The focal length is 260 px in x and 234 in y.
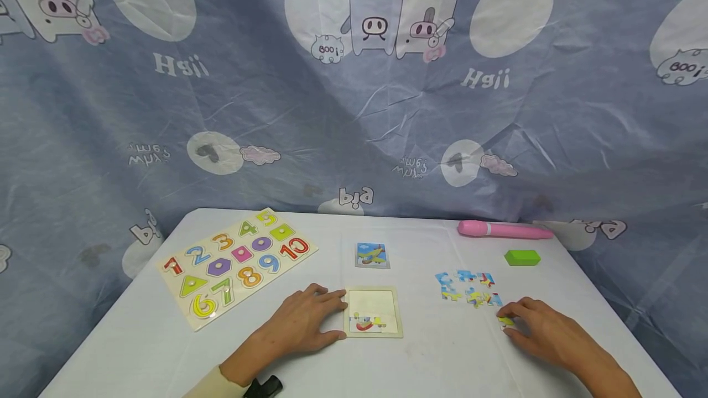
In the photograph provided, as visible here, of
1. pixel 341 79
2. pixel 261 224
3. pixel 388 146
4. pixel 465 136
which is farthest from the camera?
pixel 261 224

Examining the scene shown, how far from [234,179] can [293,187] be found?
0.16 metres

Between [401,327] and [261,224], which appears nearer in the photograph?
[401,327]

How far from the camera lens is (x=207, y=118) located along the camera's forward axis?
1.877 feet

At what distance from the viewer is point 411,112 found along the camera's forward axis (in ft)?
1.79

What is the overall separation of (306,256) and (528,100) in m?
0.61

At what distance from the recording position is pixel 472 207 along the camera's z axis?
724 millimetres

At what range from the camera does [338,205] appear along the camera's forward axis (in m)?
0.74

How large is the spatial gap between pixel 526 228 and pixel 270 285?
0.65m

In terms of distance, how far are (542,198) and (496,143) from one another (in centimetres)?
19.3

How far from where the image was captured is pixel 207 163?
0.65 m

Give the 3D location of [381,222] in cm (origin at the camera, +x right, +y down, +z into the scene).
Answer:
(9.6, 7.0, 71.6)

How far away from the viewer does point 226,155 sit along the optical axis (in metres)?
0.64

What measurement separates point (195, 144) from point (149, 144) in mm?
102

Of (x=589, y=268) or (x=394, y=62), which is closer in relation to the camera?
(x=394, y=62)

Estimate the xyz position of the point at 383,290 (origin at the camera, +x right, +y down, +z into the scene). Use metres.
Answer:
(0.077, 0.214, 0.553)

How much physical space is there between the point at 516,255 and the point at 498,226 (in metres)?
0.10

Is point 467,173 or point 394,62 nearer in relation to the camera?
point 394,62

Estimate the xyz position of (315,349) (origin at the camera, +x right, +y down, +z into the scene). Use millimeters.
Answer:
(-51, 273, 428)

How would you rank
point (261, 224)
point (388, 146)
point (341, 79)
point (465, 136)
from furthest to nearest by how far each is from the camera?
point (261, 224) → point (465, 136) → point (388, 146) → point (341, 79)

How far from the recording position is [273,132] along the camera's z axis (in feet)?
1.93

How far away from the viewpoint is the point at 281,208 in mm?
758

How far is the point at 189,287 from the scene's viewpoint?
54.7cm
